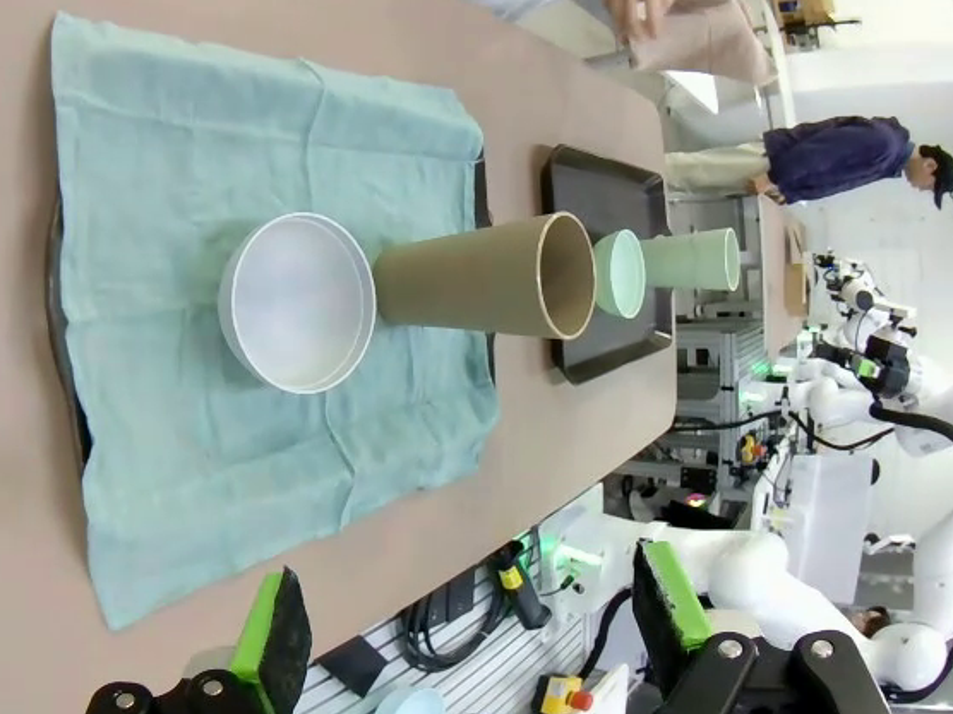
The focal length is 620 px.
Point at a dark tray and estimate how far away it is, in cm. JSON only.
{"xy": [611, 194], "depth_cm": 88.3}
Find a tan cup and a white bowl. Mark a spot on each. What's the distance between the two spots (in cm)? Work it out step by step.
Tan cup: pixel (518, 276), depth ≈ 39.6 cm
White bowl: pixel (297, 291), depth ≈ 43.8 cm
Gap in the image plane ≈ 15.2 cm
Depth gap = 43.8 - 39.6 = 4.2 cm
Distance = √(gap in the image plane² + depth gap²) = √(15.2² + 4.2²) = 15.8 cm
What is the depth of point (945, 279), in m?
2.868
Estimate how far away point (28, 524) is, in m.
0.302
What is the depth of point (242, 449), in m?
0.419
